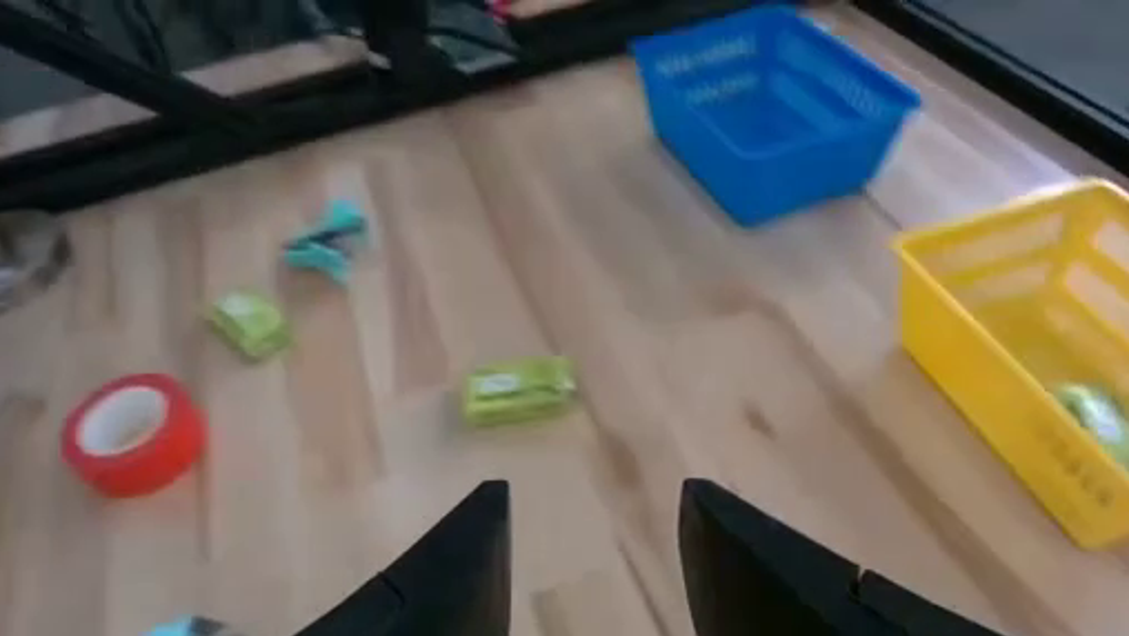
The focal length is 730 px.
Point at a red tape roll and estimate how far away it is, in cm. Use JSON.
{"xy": [134, 430], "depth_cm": 36.7}
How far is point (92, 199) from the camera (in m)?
0.528
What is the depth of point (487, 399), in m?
0.350
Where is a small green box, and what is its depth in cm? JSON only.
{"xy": [247, 319], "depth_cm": 40.5}
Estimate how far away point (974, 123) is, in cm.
46.7
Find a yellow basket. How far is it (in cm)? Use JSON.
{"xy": [1063, 290], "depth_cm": 35.4}
